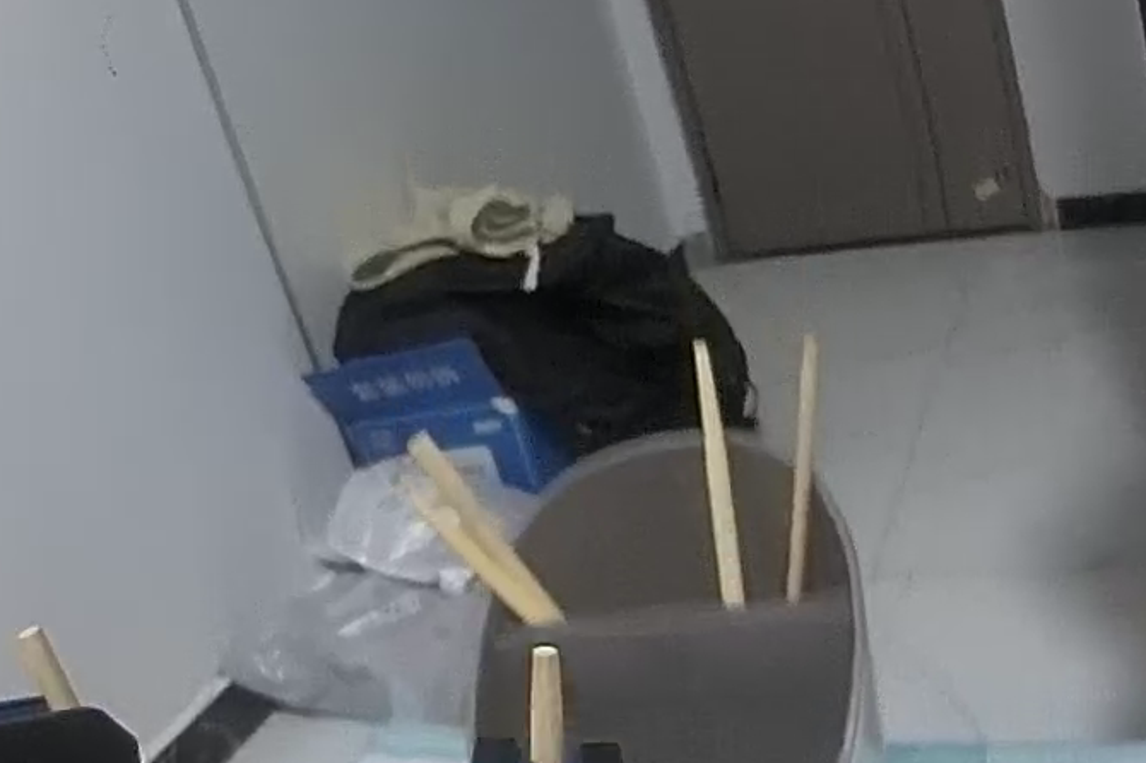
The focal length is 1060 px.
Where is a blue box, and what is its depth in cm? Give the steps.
Location: (440, 390)
Edges: (307, 383), (538, 422)
Apparent size = √((538 − 307)² + (422 − 383)²) = 234 px
Actual size ≈ 33.2 cm
Distance = focal length × actual size / apparent size = 1060 × 33.2 / 234 = 150.4 cm
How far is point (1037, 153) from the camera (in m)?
2.169
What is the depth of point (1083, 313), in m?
1.752
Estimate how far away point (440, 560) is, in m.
1.285
